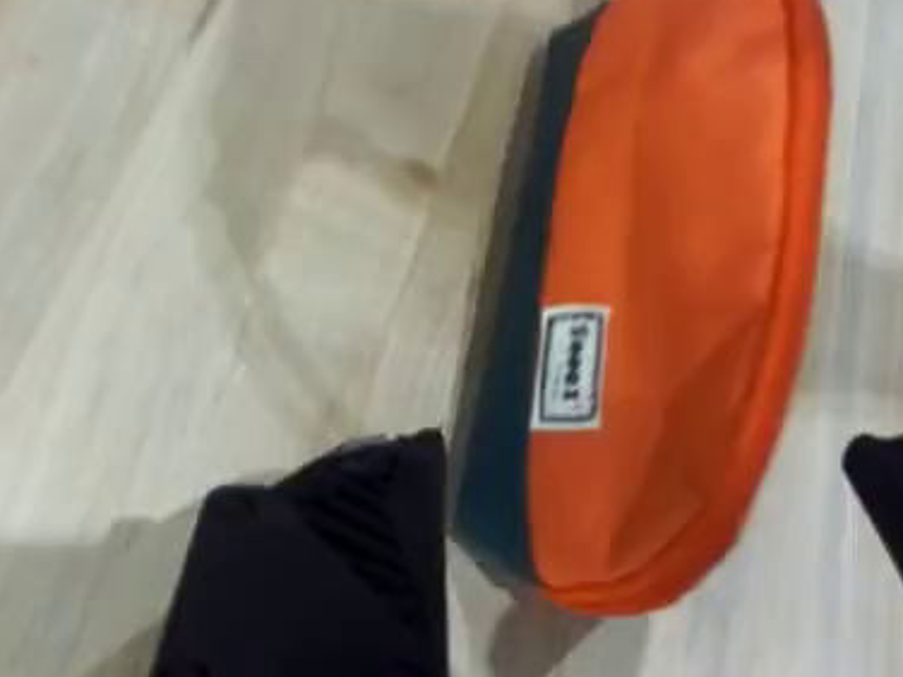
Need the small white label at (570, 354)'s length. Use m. Roughly 0.034 m.
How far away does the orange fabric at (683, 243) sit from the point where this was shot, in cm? Roughly 22.7 cm.
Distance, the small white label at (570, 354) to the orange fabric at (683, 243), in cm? Roughly 4.1 cm.
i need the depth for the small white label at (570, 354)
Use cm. Roughly 23.7 cm.
